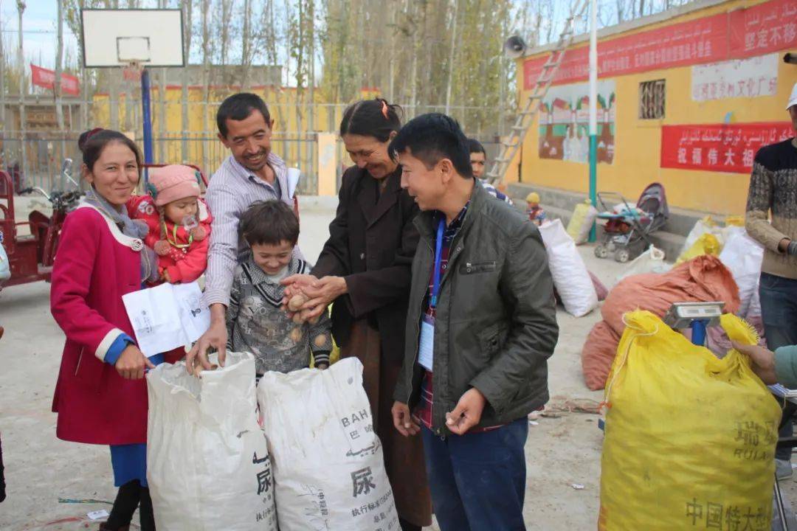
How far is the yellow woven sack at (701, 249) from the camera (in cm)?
520.3
